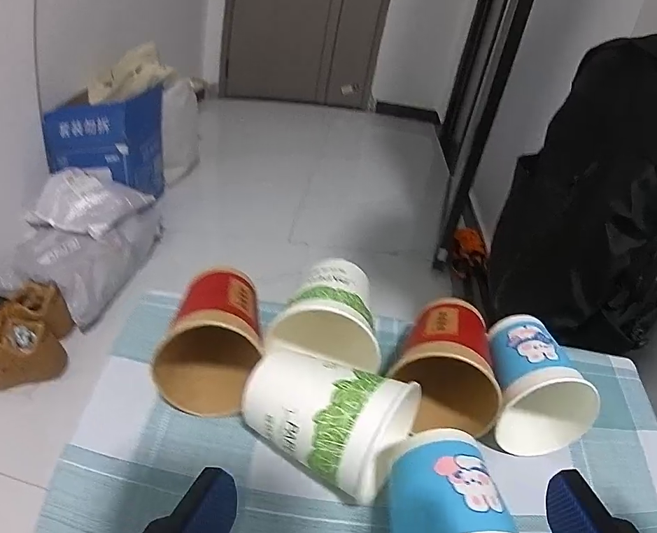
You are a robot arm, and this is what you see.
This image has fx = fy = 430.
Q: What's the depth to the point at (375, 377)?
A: ~21.2 centimetres
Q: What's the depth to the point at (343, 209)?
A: ~135.0 centimetres
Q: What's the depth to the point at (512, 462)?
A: ~23.7 centimetres
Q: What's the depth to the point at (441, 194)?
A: ~153.6 centimetres
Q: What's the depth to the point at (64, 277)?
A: ~80.3 centimetres
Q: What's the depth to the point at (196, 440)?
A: ~23.3 centimetres
